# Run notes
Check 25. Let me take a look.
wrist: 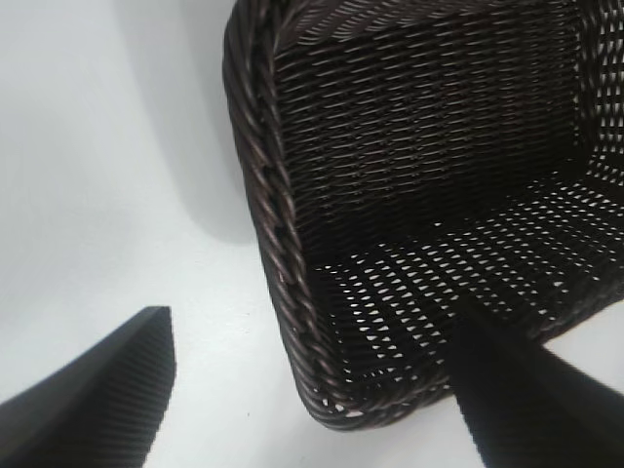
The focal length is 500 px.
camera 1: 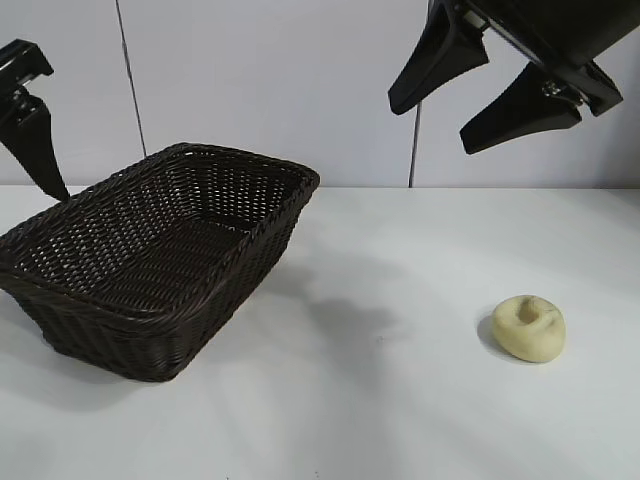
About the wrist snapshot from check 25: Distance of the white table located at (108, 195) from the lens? 10.1 inches
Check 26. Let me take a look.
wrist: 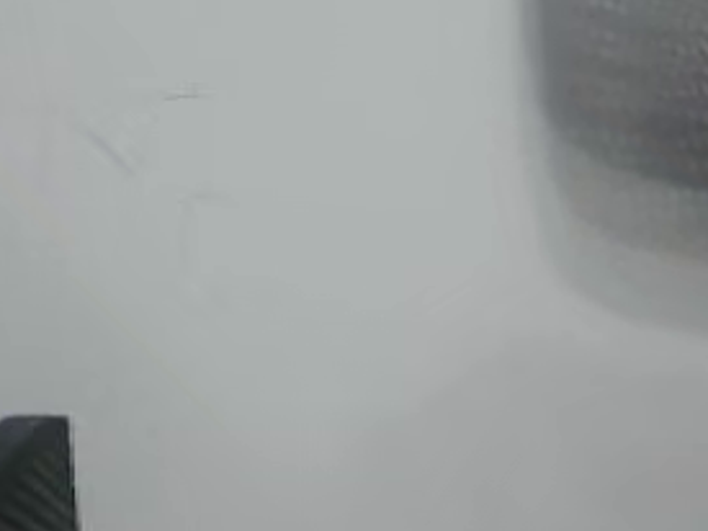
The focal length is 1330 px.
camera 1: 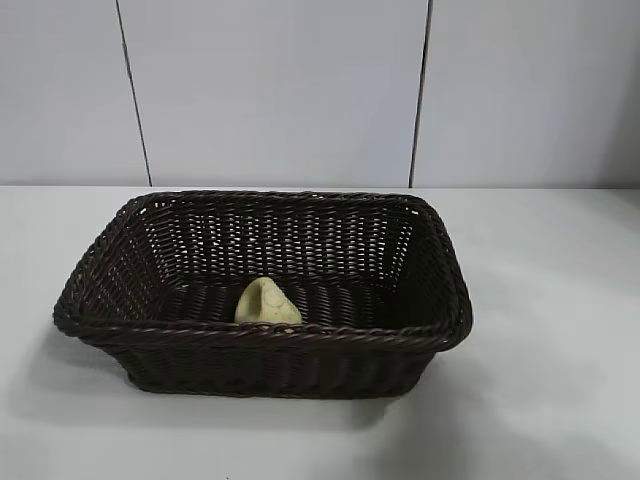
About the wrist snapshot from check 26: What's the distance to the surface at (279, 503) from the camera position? 14.8 inches
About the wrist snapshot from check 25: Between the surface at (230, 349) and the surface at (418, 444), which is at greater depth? The surface at (418, 444)
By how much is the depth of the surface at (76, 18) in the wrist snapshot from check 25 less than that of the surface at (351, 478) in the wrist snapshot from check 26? 5.9 inches
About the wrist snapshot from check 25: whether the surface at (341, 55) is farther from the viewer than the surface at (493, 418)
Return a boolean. True
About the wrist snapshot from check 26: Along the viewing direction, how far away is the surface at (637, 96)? 18.4 inches
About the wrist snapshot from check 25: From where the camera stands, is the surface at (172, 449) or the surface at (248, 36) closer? The surface at (248, 36)
